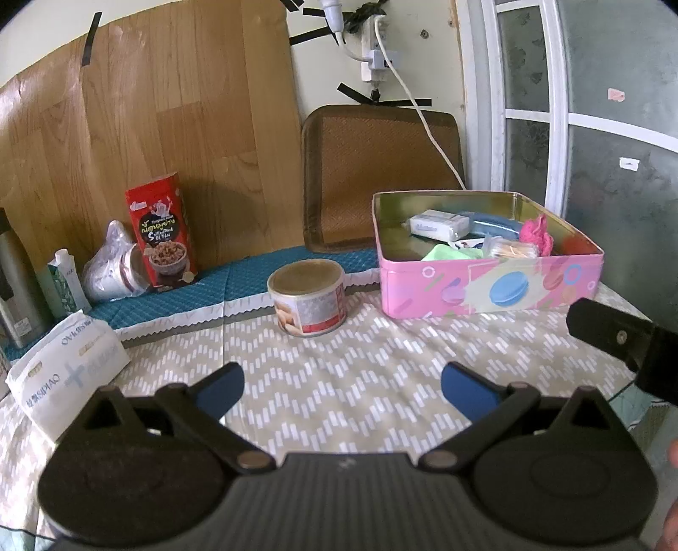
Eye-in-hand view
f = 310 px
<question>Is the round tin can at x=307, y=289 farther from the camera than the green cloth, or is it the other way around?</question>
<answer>the green cloth</answer>
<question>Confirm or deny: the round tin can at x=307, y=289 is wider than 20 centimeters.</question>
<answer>no</answer>
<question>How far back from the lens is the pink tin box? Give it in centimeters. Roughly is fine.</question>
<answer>roughly 32 centimeters</answer>
